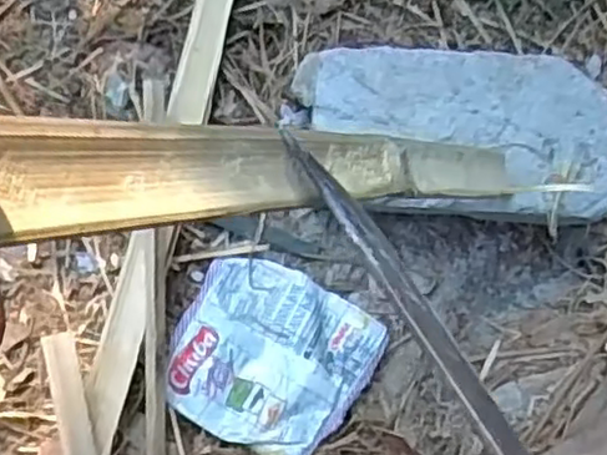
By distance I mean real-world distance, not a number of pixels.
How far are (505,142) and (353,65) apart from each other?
0.107 meters

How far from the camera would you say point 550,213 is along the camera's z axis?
0.513 metres

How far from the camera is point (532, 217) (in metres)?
0.514

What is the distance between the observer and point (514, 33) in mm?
587

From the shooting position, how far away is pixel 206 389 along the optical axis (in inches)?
20.89

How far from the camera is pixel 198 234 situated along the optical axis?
56.0 centimetres

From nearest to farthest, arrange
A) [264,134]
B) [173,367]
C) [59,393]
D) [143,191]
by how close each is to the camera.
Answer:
[143,191]
[264,134]
[59,393]
[173,367]

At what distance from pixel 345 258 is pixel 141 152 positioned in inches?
13.98

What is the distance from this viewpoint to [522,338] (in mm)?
573

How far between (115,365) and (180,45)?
22.5cm

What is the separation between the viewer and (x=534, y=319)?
0.574 metres

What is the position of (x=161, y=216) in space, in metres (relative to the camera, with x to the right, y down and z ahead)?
(-0.040, -0.003, 0.226)

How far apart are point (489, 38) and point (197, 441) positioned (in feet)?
1.149

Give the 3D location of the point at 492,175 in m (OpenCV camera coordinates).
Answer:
(0.112, -0.031, 0.482)

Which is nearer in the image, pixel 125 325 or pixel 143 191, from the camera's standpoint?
pixel 143 191

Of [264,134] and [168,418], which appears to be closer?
[264,134]

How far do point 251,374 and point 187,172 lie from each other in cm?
31.9

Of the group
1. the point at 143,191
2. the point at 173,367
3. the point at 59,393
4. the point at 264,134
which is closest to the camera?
the point at 143,191

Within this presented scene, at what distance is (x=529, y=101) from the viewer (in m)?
0.510

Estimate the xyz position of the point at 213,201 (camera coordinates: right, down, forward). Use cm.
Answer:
(-2.8, -0.8, 24.8)

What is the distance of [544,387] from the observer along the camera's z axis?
22.33 inches

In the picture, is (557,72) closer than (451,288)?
Yes

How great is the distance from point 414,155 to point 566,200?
0.167 meters
